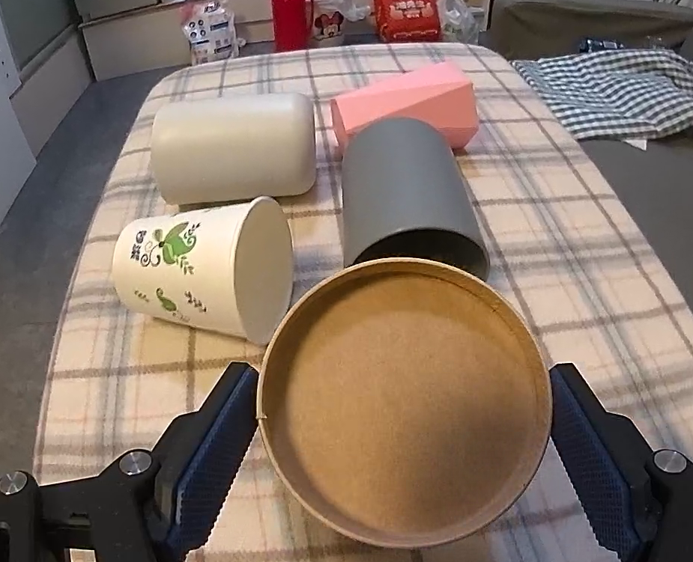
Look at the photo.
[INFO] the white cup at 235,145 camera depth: 0.266 m
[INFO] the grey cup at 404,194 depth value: 0.212 m
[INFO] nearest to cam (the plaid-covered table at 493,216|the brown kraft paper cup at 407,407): the brown kraft paper cup
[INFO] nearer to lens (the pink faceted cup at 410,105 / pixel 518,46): the pink faceted cup at 410,105
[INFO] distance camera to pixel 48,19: 1.291 m
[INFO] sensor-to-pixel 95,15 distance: 1.458 m
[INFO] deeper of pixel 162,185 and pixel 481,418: pixel 162,185
